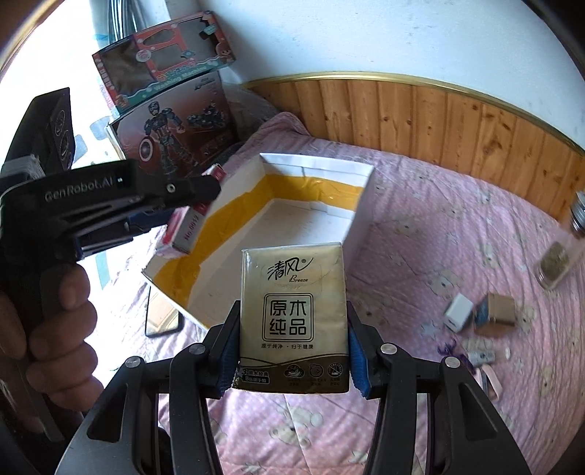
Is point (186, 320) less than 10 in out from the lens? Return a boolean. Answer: False
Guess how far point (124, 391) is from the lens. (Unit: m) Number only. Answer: 0.051
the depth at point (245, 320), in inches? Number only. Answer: 3.9
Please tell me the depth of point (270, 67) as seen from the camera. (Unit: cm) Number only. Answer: 57.4
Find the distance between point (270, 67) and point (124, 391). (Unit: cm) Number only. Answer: 84.0
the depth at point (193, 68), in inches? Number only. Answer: 20.5
